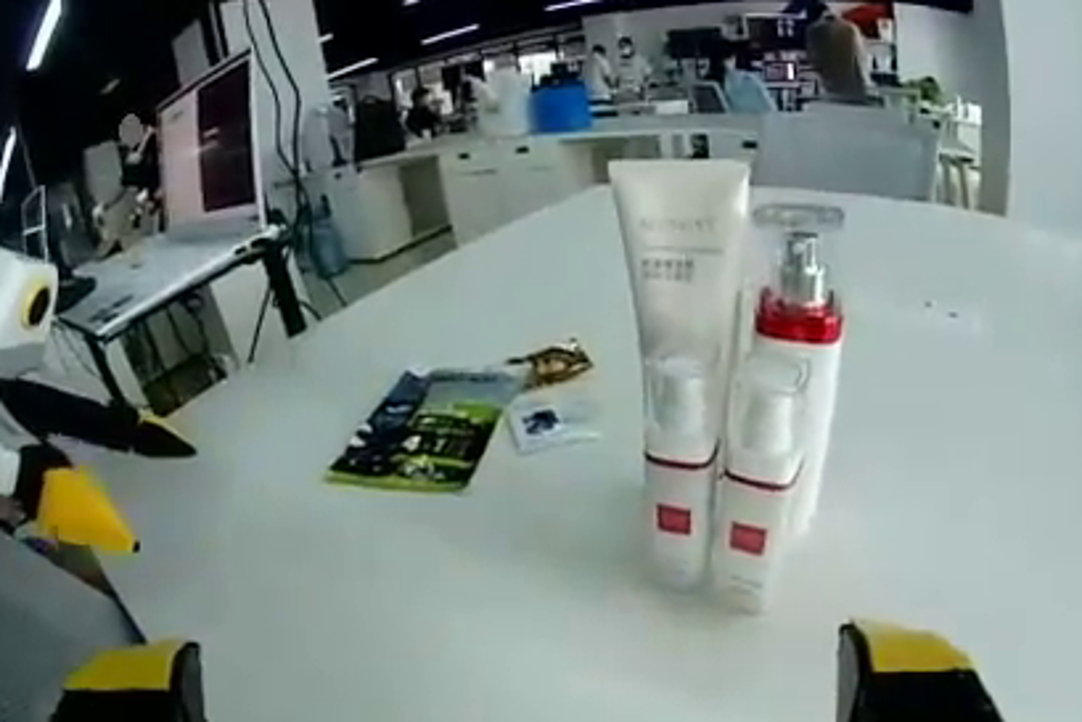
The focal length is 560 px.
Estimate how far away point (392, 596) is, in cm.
27.6
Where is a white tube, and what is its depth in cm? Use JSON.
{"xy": [678, 204], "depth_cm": 21.4}
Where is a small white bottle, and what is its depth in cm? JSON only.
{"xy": [678, 435], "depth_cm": 20.4}
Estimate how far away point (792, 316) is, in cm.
20.3
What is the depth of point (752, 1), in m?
3.792
